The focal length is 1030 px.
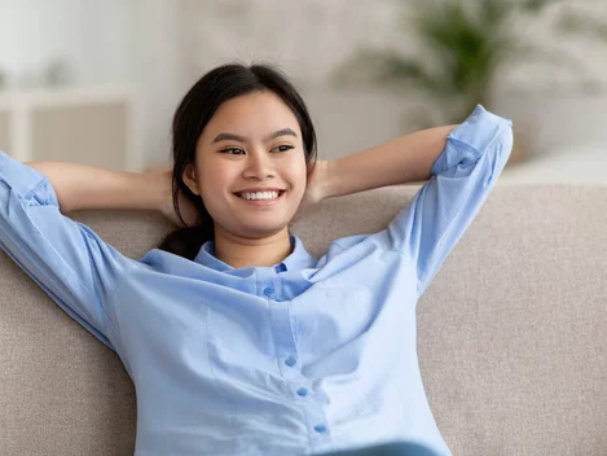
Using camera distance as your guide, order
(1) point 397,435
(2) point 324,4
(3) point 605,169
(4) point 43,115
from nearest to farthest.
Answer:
(1) point 397,435 < (3) point 605,169 < (4) point 43,115 < (2) point 324,4

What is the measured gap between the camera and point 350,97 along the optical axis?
5.29 meters

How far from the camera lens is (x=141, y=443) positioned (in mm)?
1493

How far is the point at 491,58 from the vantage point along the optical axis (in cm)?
458

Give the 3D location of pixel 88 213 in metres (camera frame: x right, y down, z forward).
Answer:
(-0.37, -0.03, 1.76)

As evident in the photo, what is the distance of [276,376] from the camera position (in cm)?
148

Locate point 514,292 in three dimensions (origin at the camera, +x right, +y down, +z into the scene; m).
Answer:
(0.35, 0.11, 1.70)

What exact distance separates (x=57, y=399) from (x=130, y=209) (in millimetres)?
349

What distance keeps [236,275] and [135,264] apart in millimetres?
163

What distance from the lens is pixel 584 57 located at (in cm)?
462

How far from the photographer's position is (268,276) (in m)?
1.59

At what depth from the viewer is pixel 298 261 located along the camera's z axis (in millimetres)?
1675

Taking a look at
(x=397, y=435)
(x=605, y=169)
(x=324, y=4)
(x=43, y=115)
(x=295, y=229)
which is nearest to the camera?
(x=397, y=435)

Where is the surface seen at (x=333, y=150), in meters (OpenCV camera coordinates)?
(0.16, -0.41, 5.43)

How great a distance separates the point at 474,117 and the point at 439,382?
1.53 ft

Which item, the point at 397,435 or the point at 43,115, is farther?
the point at 43,115

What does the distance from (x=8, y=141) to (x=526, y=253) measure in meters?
2.72

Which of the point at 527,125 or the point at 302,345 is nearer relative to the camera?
the point at 302,345

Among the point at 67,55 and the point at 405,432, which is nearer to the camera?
the point at 405,432

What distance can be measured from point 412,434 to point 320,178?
51 centimetres

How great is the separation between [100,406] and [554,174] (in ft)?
6.38

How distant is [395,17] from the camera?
505 cm

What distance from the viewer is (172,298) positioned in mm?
1568
